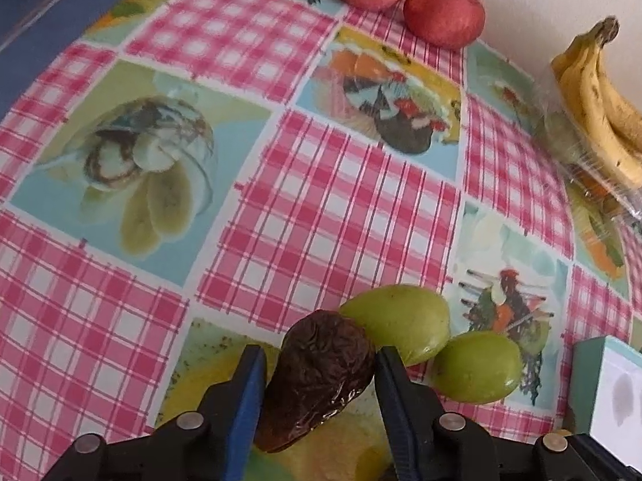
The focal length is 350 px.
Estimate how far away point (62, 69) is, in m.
0.158
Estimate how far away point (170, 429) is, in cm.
6.8
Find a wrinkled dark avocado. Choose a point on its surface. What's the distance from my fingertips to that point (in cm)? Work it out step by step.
Where the fingertips would meet: at (315, 353), depth ≈ 13.1 cm
Wrinkled dark avocado: at (325, 366), depth ≈ 10.3 cm
Forward = object depth - fingertip depth = 10.3 - 13.1 = -2.8 cm
Right of the fingertips ≈ 0.3 cm
Down from the fingertips ≈ -0.3 cm
Total distance = √(forward² + right² + down²) = √((-2.8)² + 0.3² + (-0.3)²) = 2.8 cm
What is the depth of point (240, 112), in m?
0.182
